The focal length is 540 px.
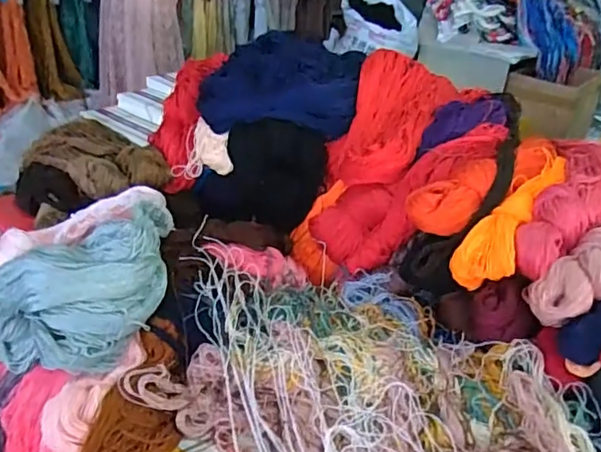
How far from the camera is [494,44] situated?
233.8 centimetres

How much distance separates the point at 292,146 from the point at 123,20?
60.12 inches

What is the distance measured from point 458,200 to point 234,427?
1.265 feet

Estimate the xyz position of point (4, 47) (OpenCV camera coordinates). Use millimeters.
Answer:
(-1283, -774, 2320)

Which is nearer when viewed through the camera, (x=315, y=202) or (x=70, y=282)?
(x=70, y=282)

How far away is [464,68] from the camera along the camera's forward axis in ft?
8.10

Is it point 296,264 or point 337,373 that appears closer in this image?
point 337,373

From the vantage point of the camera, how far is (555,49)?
7.889 feet

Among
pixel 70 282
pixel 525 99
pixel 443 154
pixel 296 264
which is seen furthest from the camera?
pixel 525 99

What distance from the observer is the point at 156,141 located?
3.295ft

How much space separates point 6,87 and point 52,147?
162.7 centimetres

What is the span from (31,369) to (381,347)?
422 mm

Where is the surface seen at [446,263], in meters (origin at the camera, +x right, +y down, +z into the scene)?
(0.181, 0.046, 0.663)

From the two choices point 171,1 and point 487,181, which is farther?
point 171,1

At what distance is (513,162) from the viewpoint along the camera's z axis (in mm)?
702

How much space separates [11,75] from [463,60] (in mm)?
2032

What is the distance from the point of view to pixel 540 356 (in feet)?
2.01

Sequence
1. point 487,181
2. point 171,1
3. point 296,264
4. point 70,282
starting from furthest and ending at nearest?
point 171,1
point 296,264
point 487,181
point 70,282

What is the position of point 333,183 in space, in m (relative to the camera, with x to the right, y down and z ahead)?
(0.054, -0.069, 0.868)

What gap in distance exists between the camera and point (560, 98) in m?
2.44

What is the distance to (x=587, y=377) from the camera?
0.58 meters

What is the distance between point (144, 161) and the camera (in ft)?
3.03

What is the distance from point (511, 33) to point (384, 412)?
7.292 feet
